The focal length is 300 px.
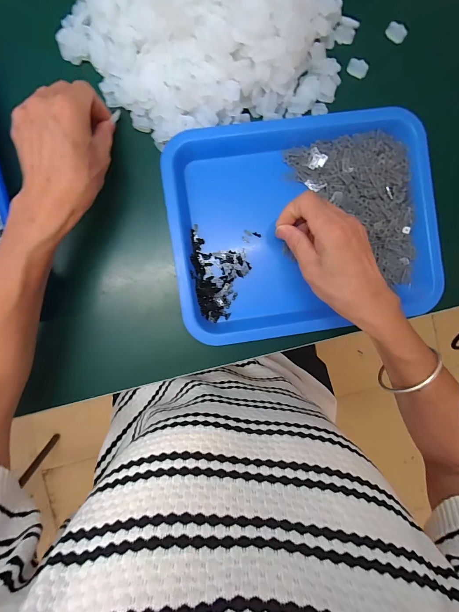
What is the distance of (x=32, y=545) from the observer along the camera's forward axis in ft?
0.680

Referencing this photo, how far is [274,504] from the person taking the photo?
20.6cm

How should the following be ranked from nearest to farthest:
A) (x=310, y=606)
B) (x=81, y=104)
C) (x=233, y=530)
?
(x=310, y=606) < (x=233, y=530) < (x=81, y=104)

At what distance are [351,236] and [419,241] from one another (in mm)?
135

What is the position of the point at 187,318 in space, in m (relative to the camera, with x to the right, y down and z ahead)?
(-0.042, 0.013, 0.309)

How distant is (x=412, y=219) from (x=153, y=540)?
36.9 cm

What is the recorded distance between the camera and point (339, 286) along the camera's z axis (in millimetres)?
255

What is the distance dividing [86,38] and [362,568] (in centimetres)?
50.1

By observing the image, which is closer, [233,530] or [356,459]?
[233,530]

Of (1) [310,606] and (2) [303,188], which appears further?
(2) [303,188]

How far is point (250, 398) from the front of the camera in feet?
1.025

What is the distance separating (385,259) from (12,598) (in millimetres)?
398

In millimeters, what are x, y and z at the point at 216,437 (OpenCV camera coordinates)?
(-10, 106, 244)

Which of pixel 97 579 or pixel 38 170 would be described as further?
pixel 38 170

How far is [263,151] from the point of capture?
32.5 centimetres

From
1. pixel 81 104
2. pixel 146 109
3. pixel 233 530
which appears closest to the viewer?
pixel 233 530

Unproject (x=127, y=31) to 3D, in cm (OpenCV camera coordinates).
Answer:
(-9.7, -26.2, 27.6)

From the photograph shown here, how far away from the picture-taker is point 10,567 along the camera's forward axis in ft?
0.595

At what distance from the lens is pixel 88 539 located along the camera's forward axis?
0.628 ft

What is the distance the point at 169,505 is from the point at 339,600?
0.357 feet

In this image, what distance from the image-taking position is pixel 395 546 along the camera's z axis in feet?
0.642

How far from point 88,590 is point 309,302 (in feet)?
0.914

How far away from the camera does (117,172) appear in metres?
0.336
